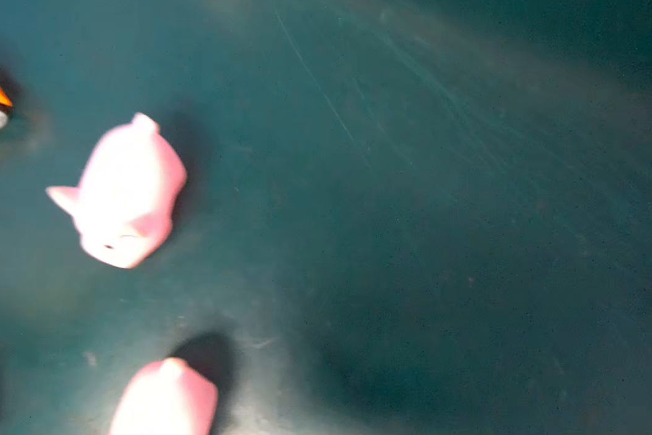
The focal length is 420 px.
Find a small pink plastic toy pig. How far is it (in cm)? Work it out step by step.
Location: (121, 199)
Edges: (80, 239), (173, 151)
Size in pixels = √((173 − 80)² + (239 − 151)²) = 128 px
True size ≈ 4.2 cm
Distance from the camera = focal length × true size ÷ size in pixels = 420 × 4.2 ÷ 128 = 13.8 cm
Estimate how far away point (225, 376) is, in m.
0.15
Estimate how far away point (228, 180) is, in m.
0.16
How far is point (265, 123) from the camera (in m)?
0.16
